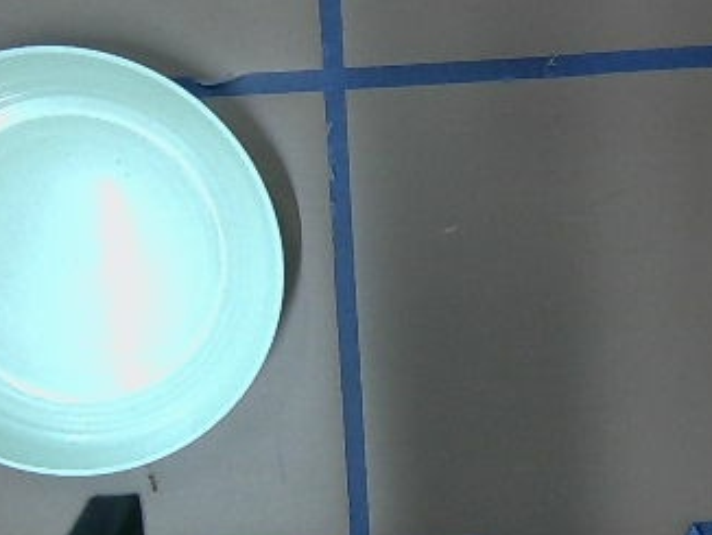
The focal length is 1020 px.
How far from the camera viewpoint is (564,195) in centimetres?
47.9

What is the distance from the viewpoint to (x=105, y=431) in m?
0.494

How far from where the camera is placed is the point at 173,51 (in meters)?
0.466

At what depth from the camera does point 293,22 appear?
0.463 m

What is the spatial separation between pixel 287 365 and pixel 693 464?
209mm

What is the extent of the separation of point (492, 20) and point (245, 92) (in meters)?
0.117

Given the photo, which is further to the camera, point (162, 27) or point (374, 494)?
point (374, 494)

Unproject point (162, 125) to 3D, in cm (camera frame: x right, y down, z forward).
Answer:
(-8.7, -6.4, 46.1)

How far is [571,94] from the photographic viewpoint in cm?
47.0

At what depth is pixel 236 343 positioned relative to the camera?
0.482 m

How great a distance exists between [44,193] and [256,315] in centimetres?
11.2

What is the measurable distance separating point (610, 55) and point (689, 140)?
5.5 centimetres

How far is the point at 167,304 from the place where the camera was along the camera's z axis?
1.591 feet

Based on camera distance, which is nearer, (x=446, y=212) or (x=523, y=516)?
(x=446, y=212)

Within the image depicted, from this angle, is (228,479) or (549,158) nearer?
(549,158)

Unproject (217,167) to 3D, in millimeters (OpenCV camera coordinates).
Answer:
(-63, -45, 463)

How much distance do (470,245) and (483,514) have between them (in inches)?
5.44

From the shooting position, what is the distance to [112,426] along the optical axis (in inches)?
19.44

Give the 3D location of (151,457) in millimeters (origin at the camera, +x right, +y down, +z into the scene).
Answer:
(-97, 91, 489)

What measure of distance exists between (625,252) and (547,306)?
0.045 meters

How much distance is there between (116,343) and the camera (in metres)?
0.489
